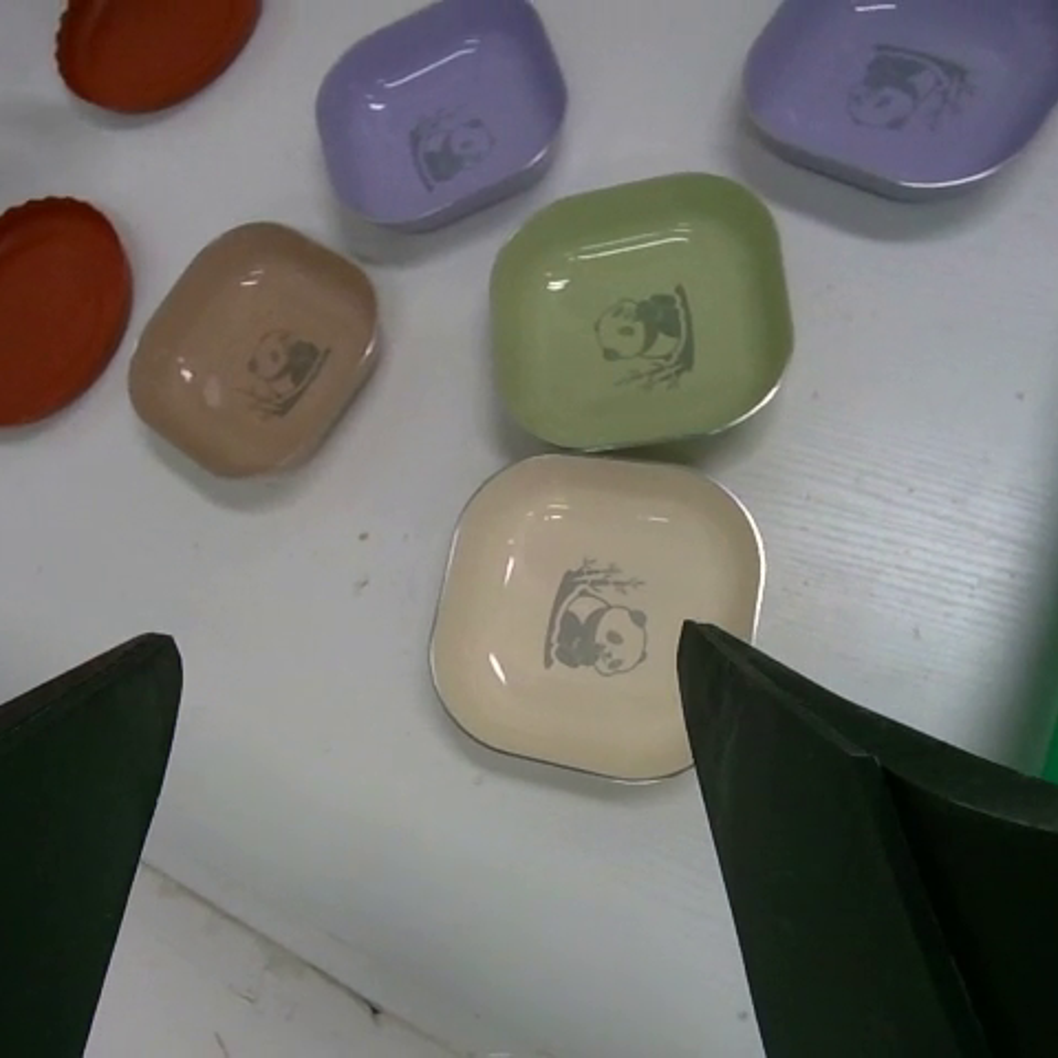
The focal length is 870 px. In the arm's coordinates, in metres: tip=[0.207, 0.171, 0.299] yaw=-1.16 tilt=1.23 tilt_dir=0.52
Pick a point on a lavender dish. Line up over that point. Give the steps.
Lavender dish: pixel (907, 98)
Where the gripper would land: (632, 765)
Offset right in the image ~ 0.168 m
Offset up in the image ~ 0.325 m
Image right, in the arm's axes = (cos(yaw), sin(yaw)) = (cos(-1.16), sin(-1.16)) = (0.399, -0.917)
Image up, in the arm's axes = (-sin(yaw), cos(yaw)) = (0.917, 0.399)
Move = offset right * image right + offset up * image up = 0.168 * (0.399, -0.917) + 0.325 * (0.917, 0.399) = (0.365, -0.024) m
Target = tip + move = (0.207, 0.171) + (0.365, -0.024) = (0.572, 0.147) m
Length of the move = sqrt(0.365**2 + (-0.024)**2) = 0.366 m
Already lined up (within 0.02 m)? 0.366 >= 0.02, so no
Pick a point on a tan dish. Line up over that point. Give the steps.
Tan dish: pixel (256, 353)
Where the gripper would land: (632, 765)
Offset right in the image ~ -0.205 m
Offset up in the image ~ 0.248 m
Image right, in the arm's axes = (cos(yaw), sin(yaw)) = (cos(-1.16), sin(-1.16)) = (0.399, -0.917)
Image up, in the arm's axes = (-sin(yaw), cos(yaw)) = (0.917, 0.399)
Move = offset right * image right + offset up * image up = -0.205 * (0.399, -0.917) + 0.248 * (0.917, 0.399) = (0.146, 0.287) m
Target = tip + move = (0.207, 0.171) + (0.146, 0.287) = (0.353, 0.458) m
Length of the move = sqrt(0.146**2 + 0.287**2) = 0.322 m
Already lined up (within 0.02 m)? 0.322 >= 0.02, so no
